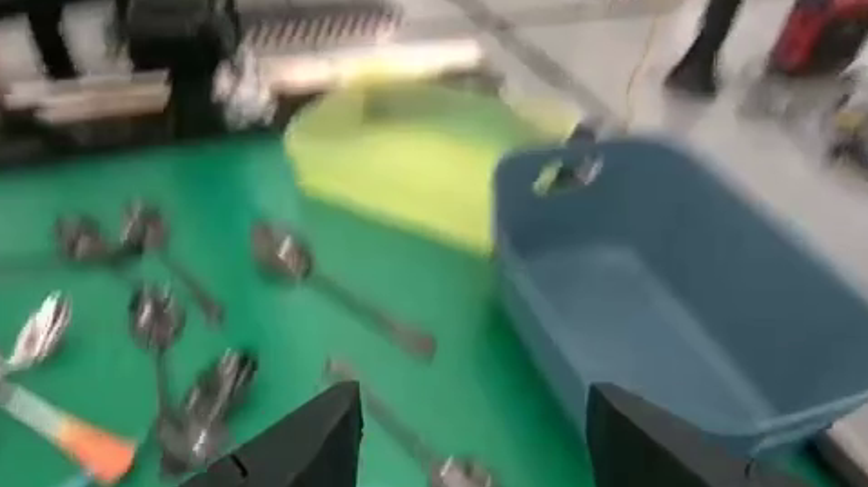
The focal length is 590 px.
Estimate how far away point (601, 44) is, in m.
2.924
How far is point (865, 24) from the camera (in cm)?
273.4
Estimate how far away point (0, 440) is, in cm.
39.2
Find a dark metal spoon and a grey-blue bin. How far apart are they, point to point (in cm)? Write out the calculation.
Dark metal spoon: pixel (284, 257), depth ≈ 52.2 cm
Grey-blue bin: pixel (674, 302), depth ≈ 52.9 cm
Gap in the image plane ≈ 35.1 cm
Depth gap = 52.9 - 52.2 = 0.7 cm
Distance = √(gap in the image plane² + depth gap²) = √(35.1² + 0.7²) = 35.1 cm
